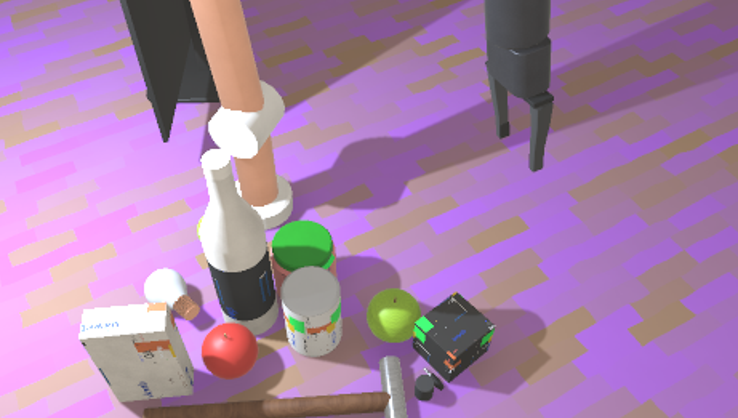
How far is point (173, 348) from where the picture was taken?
0.755 m
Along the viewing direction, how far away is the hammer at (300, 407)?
0.808 m
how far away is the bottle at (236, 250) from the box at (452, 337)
0.287 m
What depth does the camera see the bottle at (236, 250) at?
0.758 m
